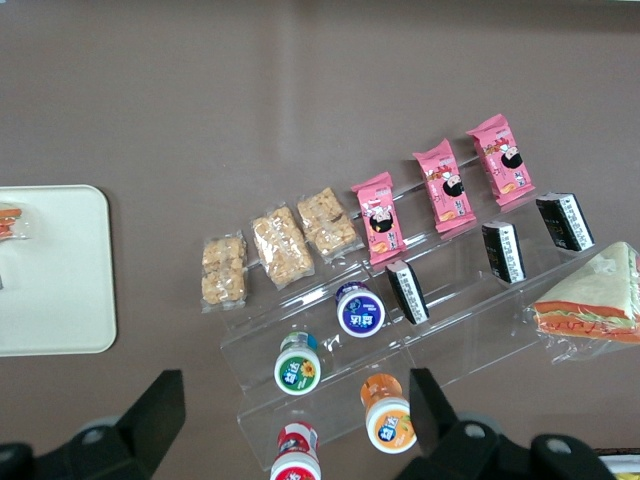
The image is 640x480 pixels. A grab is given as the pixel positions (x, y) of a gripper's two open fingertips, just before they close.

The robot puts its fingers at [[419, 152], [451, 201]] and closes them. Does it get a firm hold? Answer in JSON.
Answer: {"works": false, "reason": "finger_hits_object"}

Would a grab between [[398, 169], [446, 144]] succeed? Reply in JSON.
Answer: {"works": false, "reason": "off_balance"}

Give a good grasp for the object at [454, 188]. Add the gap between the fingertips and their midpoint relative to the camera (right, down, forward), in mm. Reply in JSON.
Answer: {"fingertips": [[412, 202], [465, 175]], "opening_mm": 90, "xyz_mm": [173, -78, 578]}

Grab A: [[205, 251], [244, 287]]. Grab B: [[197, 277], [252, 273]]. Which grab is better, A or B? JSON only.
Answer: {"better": "B", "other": "finger_hits_object"}

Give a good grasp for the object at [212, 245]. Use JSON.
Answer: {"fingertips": [[196, 275], [252, 269]]}

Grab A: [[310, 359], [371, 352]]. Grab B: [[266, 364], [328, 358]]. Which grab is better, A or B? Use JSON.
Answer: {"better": "B", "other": "finger_hits_object"}

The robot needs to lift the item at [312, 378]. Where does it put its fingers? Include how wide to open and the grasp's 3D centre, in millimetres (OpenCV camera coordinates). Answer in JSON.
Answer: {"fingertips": [[268, 361], [327, 367]], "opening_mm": 75, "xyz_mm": [-33, 155, 482]}

